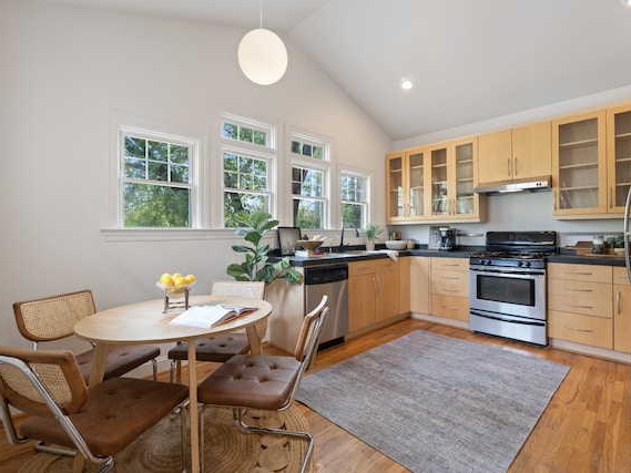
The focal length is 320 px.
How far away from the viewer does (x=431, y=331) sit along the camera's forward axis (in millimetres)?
3793

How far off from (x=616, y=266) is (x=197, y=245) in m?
3.86

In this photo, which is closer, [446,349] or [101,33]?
[101,33]

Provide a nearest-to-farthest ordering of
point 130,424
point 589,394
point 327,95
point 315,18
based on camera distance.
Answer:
point 130,424 < point 589,394 < point 315,18 < point 327,95

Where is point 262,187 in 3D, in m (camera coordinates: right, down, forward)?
(-0.60, -0.55, 3.61)

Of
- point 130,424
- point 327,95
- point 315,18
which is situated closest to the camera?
point 130,424

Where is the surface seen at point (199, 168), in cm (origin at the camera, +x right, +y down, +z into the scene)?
(-111, -64, 305)

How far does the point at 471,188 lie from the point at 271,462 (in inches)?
152

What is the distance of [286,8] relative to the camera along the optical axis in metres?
3.17

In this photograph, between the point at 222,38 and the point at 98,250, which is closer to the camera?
the point at 98,250

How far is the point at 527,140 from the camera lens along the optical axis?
3648mm

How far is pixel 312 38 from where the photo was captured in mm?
3763

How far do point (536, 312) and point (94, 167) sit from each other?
426cm

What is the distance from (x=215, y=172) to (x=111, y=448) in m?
2.44

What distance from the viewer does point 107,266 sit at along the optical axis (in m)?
2.51

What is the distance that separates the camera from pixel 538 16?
288cm

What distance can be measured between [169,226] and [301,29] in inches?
106

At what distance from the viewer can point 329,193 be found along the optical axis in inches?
167

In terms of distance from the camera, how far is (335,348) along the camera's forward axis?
131 inches

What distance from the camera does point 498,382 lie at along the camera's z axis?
8.17 feet

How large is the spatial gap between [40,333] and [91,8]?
236 centimetres

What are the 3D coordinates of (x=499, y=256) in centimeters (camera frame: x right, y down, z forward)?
(209, 23, 356)
